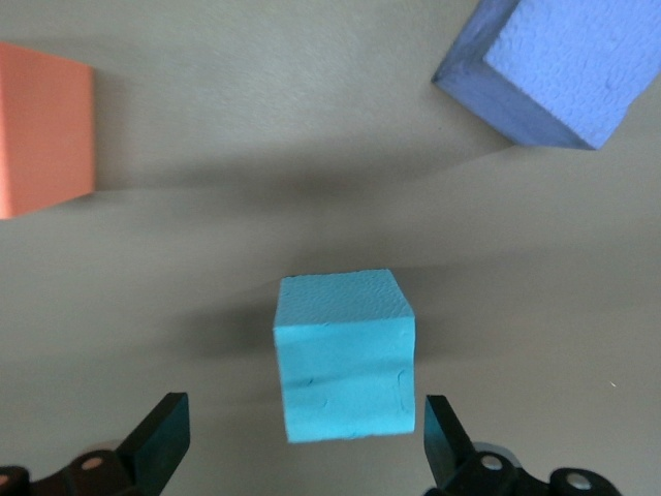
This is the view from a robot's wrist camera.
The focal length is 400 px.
If my eyes are on the block seen at column 345, row 326 and I'm where the camera is, should I glance left or right to spot the orange cube seen at column 46, row 114? Answer: left
Fill the blank with left or right so the sentence is correct for the camera view: 'The gripper is not to the ___ of the orange cube seen at column 46, row 114.' Answer: left
